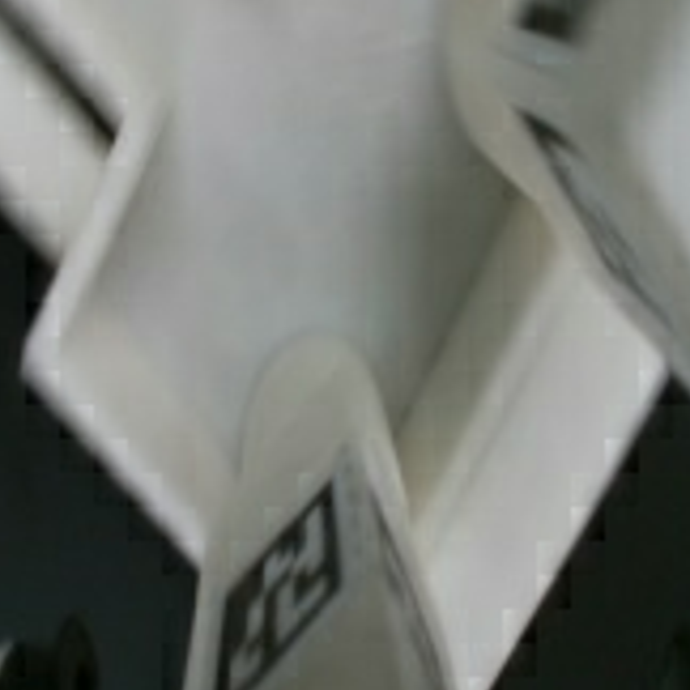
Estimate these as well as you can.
> For the log: distance between the spot at (121, 641) and the spot at (368, 496), in millimetres? No need to be exact. Number only.
90
> 80mm: is the spot at (57, 151) farther than that from the camera? Return a boolean.
true
> Depth estimate for the spot at (517, 679), please. [millimetres] No need to be exact. Number only.
171
> The spot at (432, 108) to the spot at (483, 504), how far, in millimetres? No need to be exact. Number only.
48
> is the spot at (483, 504) behind the spot at (368, 496) depth-wise
Return a boolean.
true
